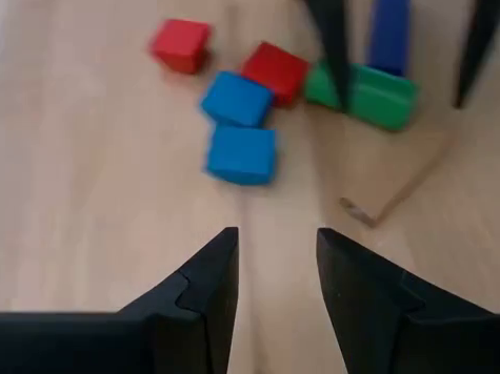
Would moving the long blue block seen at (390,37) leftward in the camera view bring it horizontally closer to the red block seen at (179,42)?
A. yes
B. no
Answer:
A
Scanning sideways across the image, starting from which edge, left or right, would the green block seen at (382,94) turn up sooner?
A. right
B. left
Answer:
A
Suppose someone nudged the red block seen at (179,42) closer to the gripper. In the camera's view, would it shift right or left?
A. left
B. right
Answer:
B
